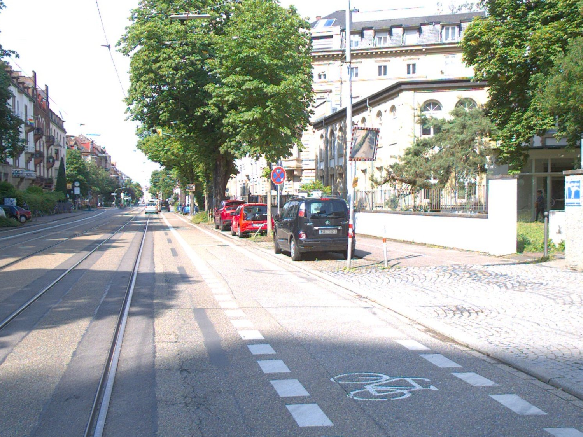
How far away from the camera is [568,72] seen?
2113cm

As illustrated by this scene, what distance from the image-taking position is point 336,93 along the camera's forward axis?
65.8 meters

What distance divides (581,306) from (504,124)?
75.3 feet

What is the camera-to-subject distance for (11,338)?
23.4 feet

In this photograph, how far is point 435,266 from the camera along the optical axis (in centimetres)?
1505

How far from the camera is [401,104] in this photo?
37688 millimetres

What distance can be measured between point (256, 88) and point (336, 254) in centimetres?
827

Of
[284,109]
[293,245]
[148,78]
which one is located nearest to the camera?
[293,245]

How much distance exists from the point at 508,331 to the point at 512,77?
70.3 ft

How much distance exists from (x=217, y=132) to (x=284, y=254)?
2063 cm

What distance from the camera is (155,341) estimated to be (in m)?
7.11

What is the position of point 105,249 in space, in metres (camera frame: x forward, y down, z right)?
(21.04, 0.99, -6.23)

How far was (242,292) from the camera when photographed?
438 inches

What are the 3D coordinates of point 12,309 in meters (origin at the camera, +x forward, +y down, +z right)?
(9.14, 1.26, -4.07)

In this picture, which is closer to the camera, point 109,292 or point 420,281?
point 109,292

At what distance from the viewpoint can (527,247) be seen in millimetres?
17185

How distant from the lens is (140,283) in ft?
40.5

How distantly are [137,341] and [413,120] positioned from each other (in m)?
26.7

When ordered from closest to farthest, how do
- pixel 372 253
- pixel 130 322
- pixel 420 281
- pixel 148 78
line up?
pixel 130 322
pixel 420 281
pixel 372 253
pixel 148 78

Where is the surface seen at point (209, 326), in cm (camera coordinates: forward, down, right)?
(809, 133, -105)

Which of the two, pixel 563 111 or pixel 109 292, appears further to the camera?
pixel 563 111

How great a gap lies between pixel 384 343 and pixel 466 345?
0.99 metres
